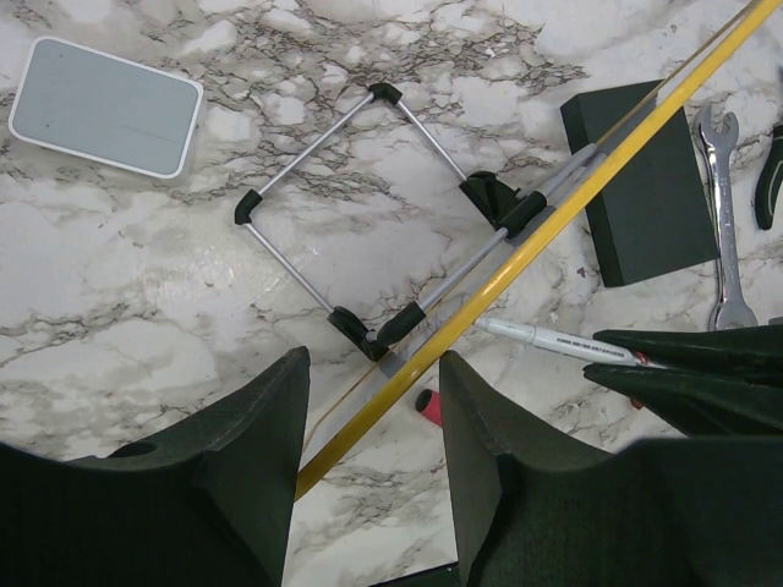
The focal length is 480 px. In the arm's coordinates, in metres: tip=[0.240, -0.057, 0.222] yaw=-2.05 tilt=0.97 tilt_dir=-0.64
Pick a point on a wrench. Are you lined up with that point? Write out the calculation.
Wrench: at (732, 312)
Where the gripper would land if it went straight down: (320, 345)
Error right in the picture ~ 0.368 m
Error up in the picture ~ 0.029 m
Picture right, in the arm's axes = (cos(yaw), sin(yaw)) = (cos(-2.05), sin(-2.05)) = (-0.461, -0.887)
Picture up, in the arm's axes = (-sin(yaw), cos(yaw)) = (0.887, -0.461)
Move = error right * picture right + error up * picture up = 0.368 * (-0.461, -0.887) + 0.029 * (0.887, -0.461) = (-0.144, -0.340) m
Goal = tip + move = (0.240, -0.057) + (-0.144, -0.340) = (0.096, -0.397) m
Length of the move = sqrt((-0.144)**2 + (-0.340)**2) = 0.369 m
Lined up (within 0.02 m)? 0.369 >= 0.02, so no
